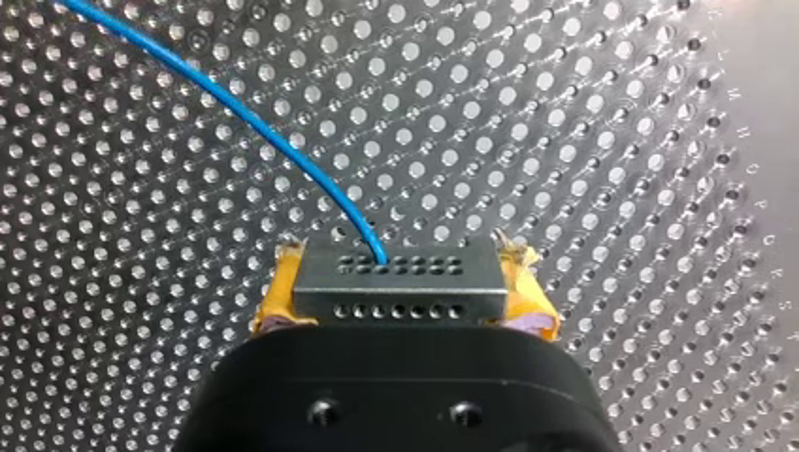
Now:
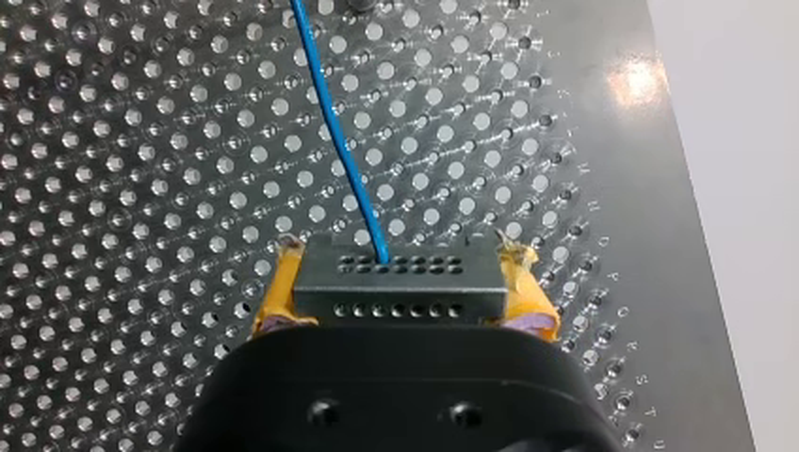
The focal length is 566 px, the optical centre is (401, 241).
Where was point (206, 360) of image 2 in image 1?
hidden
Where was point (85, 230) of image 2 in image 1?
[229, 186]
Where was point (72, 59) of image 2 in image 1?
[202, 18]
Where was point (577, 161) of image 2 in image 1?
[724, 83]
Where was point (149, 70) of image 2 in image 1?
[278, 23]
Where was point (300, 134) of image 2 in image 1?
[430, 77]
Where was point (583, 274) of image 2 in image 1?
[726, 201]
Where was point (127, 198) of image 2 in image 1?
[265, 153]
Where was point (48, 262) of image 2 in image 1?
[198, 217]
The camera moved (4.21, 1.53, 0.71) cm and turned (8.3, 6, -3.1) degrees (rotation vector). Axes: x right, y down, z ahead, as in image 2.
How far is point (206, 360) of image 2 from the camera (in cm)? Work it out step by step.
Same point in image 1: hidden, so can't triangulate
Estimated depth ≈ 33.5 cm
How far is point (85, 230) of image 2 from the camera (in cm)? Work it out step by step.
Same point in image 1: (229, 186)
Lens distortion: small
With the camera's turn undone = (229, 186) rotated by (-8.3, -6, 3.1) degrees = (164, 257)
Disparity in x = 164 − 85 = 79 px
Pixels from centre = 164 − 401 = -237 px
Depth = (focal length × move right − pixels from centre × move ahead) / disparity = (566 × 4.21 − (-237) × 0.71) / 79 = (2382.86 − (-168.27)) / 79 = 2551.13 / 79 = 32.3 cm
